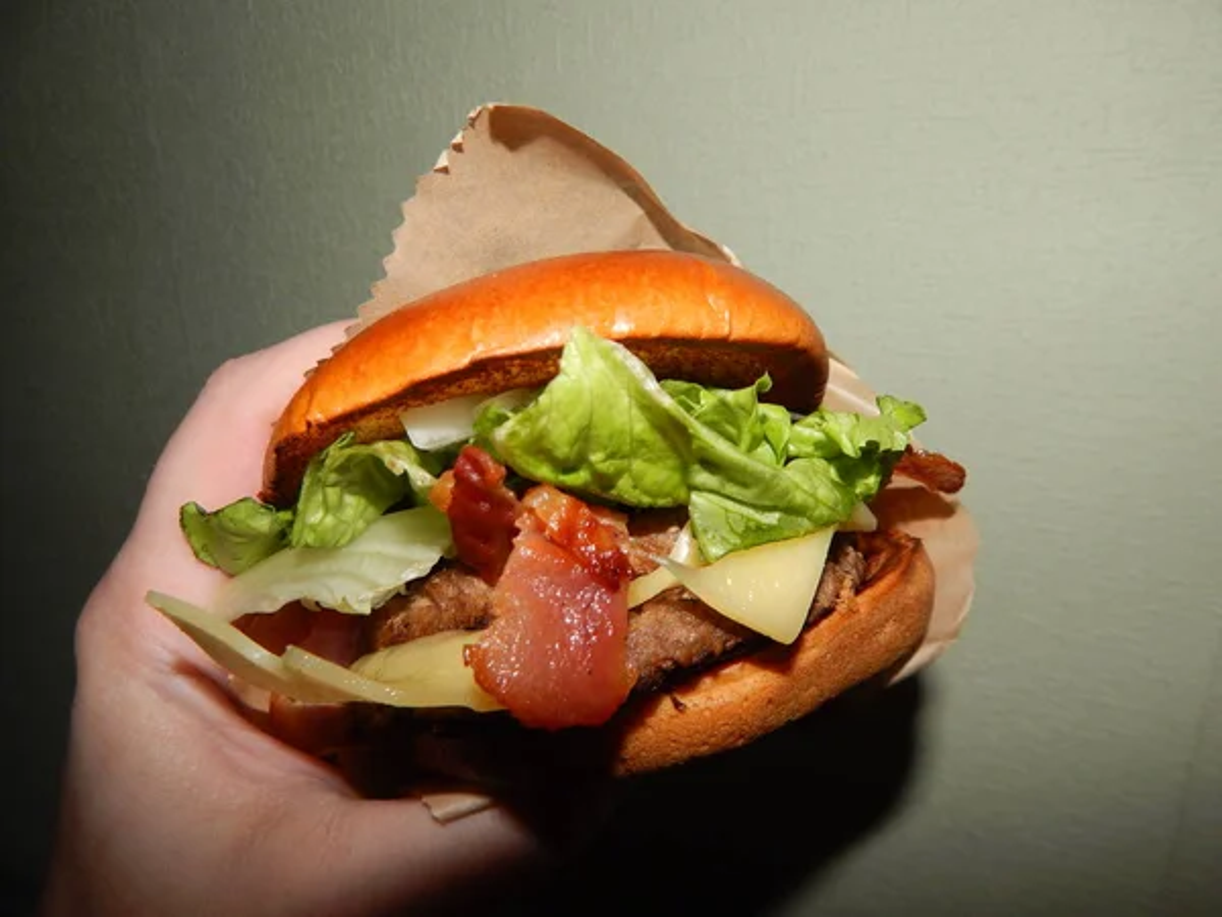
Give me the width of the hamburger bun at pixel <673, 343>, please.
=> That'd be about 0.089 meters.
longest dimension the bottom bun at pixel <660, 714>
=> 0.096 meters.
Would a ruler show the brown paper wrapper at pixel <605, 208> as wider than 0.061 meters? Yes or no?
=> Yes
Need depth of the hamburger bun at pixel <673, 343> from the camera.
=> Looks like 0.157 meters.
